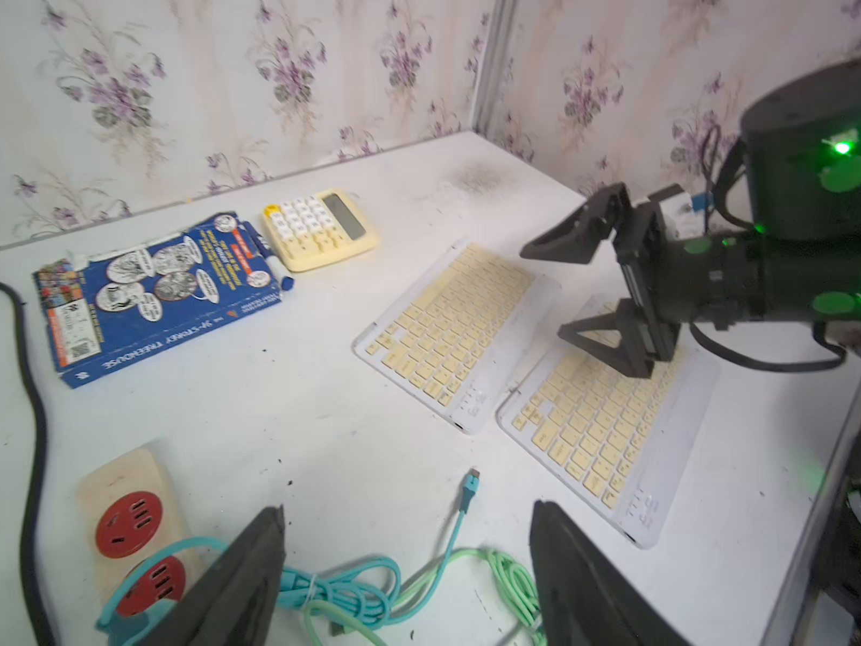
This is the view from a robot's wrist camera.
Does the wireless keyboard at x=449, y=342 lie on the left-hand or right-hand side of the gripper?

The answer is right.

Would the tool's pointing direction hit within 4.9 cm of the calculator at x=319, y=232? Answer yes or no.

no

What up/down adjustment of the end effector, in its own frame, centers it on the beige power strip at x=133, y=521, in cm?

The gripper should go 12.6 cm down.

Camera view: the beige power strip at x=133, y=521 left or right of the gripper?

From what I can see, left.

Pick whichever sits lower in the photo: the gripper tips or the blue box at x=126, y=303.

The gripper tips are lower in the photo.

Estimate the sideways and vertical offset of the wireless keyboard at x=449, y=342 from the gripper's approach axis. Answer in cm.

It's 3.9 cm right and 10.7 cm down in the gripper's frame.

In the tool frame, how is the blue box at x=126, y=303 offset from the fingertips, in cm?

The TCP reaches the blue box at x=126, y=303 after a tool-frame translation of 27.4 cm left, 5.6 cm down and 25.3 cm forward.

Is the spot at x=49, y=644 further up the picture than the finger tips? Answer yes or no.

No.

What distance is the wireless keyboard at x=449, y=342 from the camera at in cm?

It's about 38.6 cm away.

